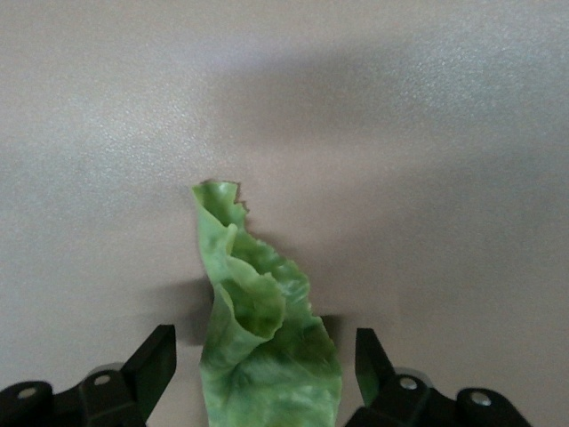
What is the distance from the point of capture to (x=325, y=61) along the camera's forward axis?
0.130 meters

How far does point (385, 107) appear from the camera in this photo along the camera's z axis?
13.4 centimetres

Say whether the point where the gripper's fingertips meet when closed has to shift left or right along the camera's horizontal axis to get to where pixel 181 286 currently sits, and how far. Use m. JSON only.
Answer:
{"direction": "left", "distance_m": 0.037}

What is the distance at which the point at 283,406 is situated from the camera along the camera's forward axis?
0.532ft

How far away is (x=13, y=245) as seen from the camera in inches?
5.83

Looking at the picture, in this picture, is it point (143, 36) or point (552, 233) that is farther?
point (552, 233)

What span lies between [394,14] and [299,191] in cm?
7.5

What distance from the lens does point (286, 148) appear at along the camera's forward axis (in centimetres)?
13.8

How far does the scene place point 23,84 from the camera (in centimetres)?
13.0

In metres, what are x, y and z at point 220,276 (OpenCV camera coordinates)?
(-0.028, 0.024, 0.142)

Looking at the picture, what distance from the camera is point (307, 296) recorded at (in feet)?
0.501

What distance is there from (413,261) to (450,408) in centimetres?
6.3

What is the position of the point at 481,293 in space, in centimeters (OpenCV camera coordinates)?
(8.9, 3.5, 15.7)

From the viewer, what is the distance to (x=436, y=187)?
0.470ft

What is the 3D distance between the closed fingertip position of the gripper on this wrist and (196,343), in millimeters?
33

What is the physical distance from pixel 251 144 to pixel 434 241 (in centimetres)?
8.9

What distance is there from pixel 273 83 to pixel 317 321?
10.2cm

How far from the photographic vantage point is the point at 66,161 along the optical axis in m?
0.139

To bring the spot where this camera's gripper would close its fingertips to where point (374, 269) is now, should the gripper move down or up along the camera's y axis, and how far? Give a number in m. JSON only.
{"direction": "up", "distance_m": 0.039}

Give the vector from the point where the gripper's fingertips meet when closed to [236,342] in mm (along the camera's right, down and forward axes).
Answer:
(-9, -15, -34)

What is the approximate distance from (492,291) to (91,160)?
7.24 inches

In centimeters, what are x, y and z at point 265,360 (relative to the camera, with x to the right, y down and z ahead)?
(-1.0, 6.4, 15.3)

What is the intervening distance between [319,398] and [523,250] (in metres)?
0.115
